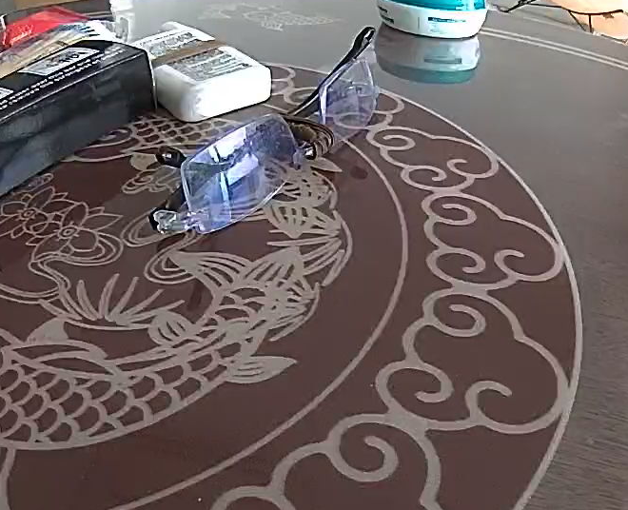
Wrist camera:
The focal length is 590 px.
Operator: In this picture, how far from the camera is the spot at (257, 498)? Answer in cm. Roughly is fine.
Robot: 12 cm.
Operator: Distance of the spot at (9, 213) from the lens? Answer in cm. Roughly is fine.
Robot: 22 cm.
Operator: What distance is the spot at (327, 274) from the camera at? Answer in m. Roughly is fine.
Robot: 0.18 m.
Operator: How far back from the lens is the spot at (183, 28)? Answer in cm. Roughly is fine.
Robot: 32 cm.
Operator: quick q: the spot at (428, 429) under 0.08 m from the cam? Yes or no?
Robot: No.
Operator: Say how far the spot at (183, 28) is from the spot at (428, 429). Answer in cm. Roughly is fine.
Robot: 28 cm.
